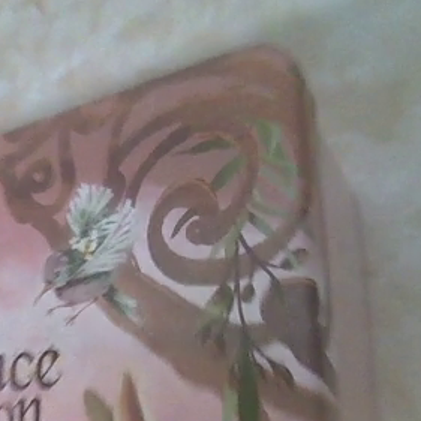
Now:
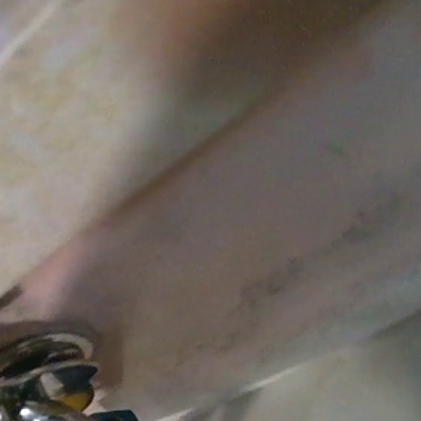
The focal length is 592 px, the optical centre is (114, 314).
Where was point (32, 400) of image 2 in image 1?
out of view
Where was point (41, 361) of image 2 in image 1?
out of view
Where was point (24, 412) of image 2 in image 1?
out of view
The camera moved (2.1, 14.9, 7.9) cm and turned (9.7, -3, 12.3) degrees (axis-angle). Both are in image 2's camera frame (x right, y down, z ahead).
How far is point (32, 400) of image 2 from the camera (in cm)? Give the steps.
In image 1: out of view, so can't triangulate
Estimated depth: about 7.5 cm
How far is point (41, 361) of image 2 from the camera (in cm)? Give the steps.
In image 1: out of view, so can't triangulate
Estimated depth: about 7.3 cm
